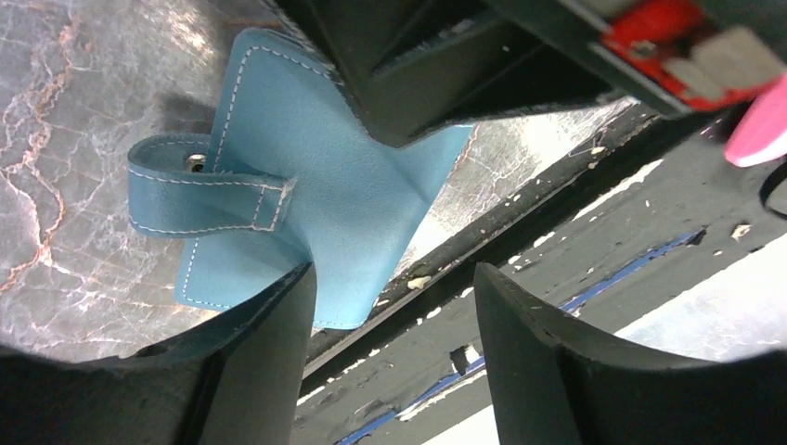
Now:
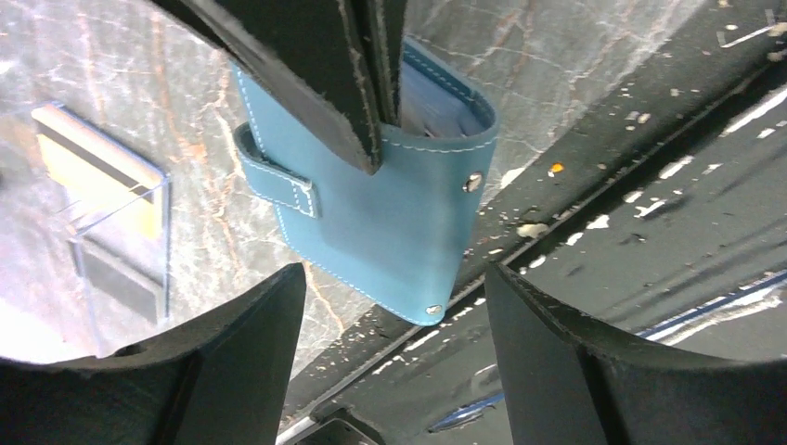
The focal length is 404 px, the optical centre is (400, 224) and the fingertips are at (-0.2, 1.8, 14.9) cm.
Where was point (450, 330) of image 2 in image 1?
[337, 383]
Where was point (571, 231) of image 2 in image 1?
[463, 284]
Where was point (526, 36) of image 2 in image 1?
[471, 143]
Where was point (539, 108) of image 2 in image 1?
[466, 198]
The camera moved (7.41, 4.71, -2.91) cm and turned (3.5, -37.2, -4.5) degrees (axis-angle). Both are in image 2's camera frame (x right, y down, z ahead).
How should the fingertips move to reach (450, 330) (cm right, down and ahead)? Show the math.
In image 1: (337, 383)
Lens distortion: small
With the camera's turn undone = (337, 383) rotated by (-3.5, 37.2, 4.5) degrees = (603, 438)
Disparity in x = 603 - 450 = 153 px
Pixels from centre = 603 - 400 = 203 px
Depth = (focal length * move right - pixels from centre * move ahead) / disparity = (404 * 7.41 - 203 * (-2.91)) / 153 = (2993.64 - (-590.73)) / 153 = 3584.37 / 153 = 23.4 cm
Right of the camera = (x - centre x) * depth / focal length = (450 - 400) * 23.4 / 404 = 2.9 cm
Down from the camera = (y - centre y) * depth / focal length = (330 - 224) * 23.4 / 404 = 6.1 cm
Offset = (right, down, depth) - fingertips = (2.9, 6.1, 23.4) - (-0.2, 1.8, 14.9) = (3.1, 4.3, 8.5) cm
Between the fingers? no
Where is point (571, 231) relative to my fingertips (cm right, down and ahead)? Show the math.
In image 1: (463, 284)
Lens distortion: small
With the camera's turn undone = (463, 284) rotated by (-3.5, 37.2, 4.5) degrees = (813, 362)
Disparity in x = 813 - 571 = 242 px
Pixels from centre = 813 - 400 = 413 px
Depth = (focal length * move right - pixels from centre * move ahead) / disparity = (404 * 7.41 - 413 * (-2.91)) / 242 = (2993.64 - (-1201.83)) / 242 = 4195.47 / 242 = 17.3 cm
Right of the camera = (x - centre x) * depth / focal length = (571 - 400) * 17.3 / 404 = 7.3 cm
Down from the camera = (y - centre y) * depth / focal length = (231 - 224) * 17.3 / 404 = 0.3 cm
Offset = (right, down, depth) - fingertips = (7.3, 0.3, 17.3) - (-0.2, 1.8, 14.9) = (7.5, -1.5, 2.4) cm
Between the fingers? no
